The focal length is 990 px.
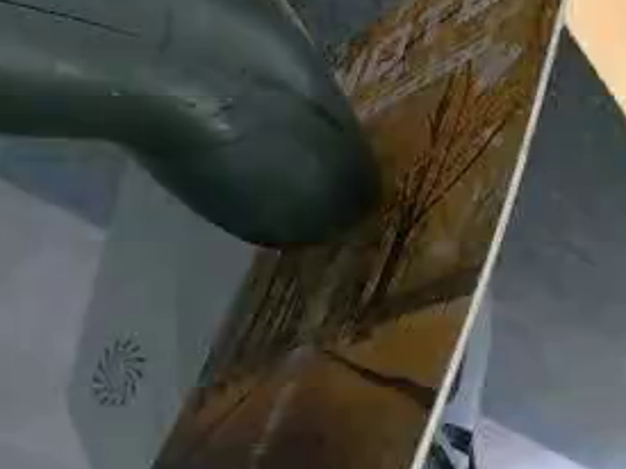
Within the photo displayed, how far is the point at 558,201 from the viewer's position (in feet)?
6.660

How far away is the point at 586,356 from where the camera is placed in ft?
9.067

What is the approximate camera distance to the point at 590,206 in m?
2.058

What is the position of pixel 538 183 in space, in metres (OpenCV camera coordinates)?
(0.450, -0.100, 1.966)

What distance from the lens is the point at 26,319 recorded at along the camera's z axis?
2214mm

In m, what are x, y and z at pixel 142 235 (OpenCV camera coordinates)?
(-0.227, 0.004, 1.333)

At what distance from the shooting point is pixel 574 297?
2.432m

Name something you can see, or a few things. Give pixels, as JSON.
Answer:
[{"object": "glossy brown card", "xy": [381, 247]}]

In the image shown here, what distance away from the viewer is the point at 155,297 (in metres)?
1.263

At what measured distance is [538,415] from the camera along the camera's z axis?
3.132 m

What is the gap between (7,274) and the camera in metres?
2.046
